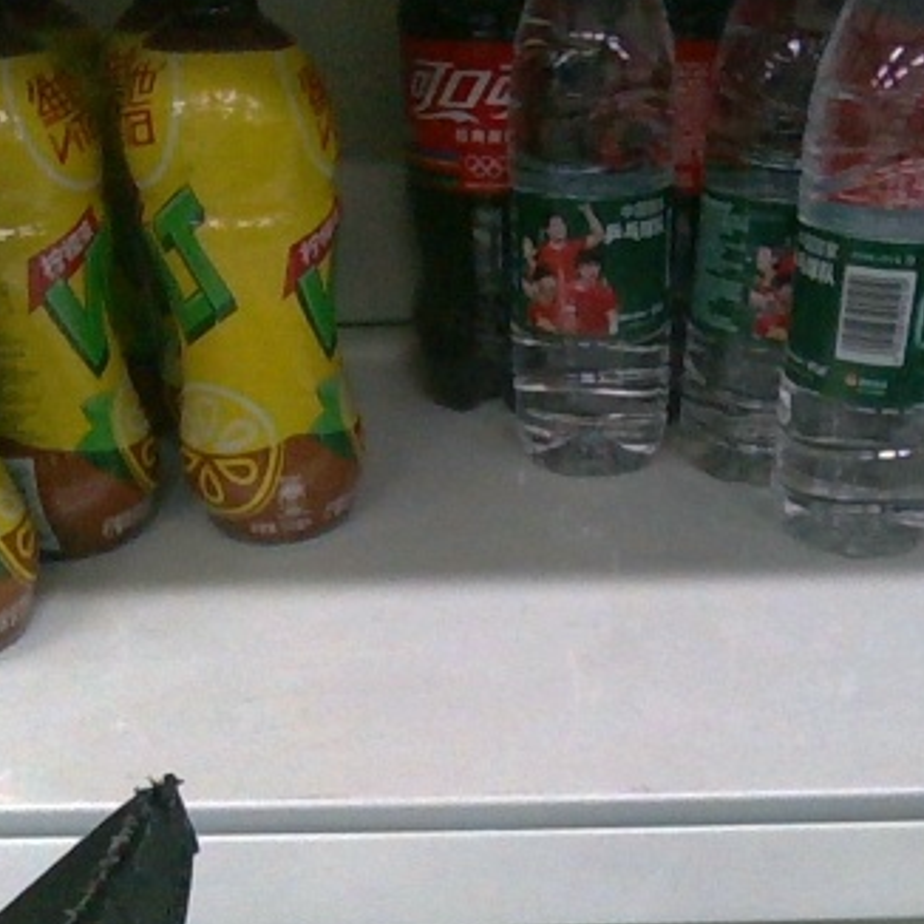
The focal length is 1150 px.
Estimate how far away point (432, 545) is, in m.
0.418
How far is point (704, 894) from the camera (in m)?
0.302
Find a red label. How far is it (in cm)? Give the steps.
Location: (457, 80)
Endpoints: (457, 43), (457, 182)
Apparent size = 182 − 43 = 139 px
True size ≈ 5.1 cm
Distance from the camera = focal length × true size / apparent size = 1150 × 5.1 / 139 = 42.2 cm
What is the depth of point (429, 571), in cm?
40.1
